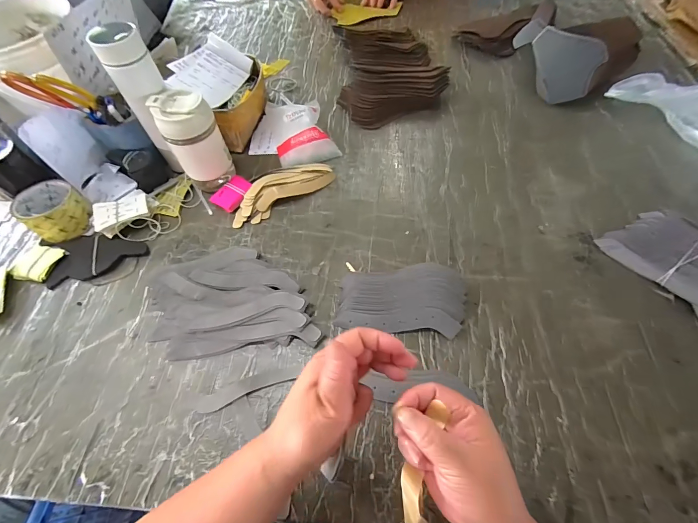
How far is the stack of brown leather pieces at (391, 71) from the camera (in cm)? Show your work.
Edges: (341, 88), (446, 87)
Real span: about 24.1 cm
Apparent span = sqrt((446 - 341)^2 + (88 - 87)^2) = 105 px
Focal length: about 320 px
Depth = focal length * real span / apparent span = 320 * 24.1 / 105 = 73.4 cm
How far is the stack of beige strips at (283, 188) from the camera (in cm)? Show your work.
Edges: (232, 223), (331, 168)
Real span: about 20.3 cm
Apparent span = sqrt((331 - 232)^2 + (223 - 168)^2) = 113 px
Depth = focal length * real span / apparent span = 320 * 20.3 / 113 = 57.5 cm
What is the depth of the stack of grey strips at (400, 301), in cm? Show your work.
Edges: (340, 290), (465, 302)
Real span: about 18.0 cm
Apparent span = sqrt((465 - 340)^2 + (302 - 290)^2) = 126 px
Depth = focal length * real span / apparent span = 320 * 18.0 / 126 = 45.7 cm
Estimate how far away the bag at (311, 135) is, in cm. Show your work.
Edges: (281, 166), (337, 146)
Real span: about 11.9 cm
Apparent span = sqrt((337 - 281)^2 + (166 - 146)^2) = 59 px
Depth = focal length * real span / apparent span = 320 * 11.9 / 59 = 64.5 cm
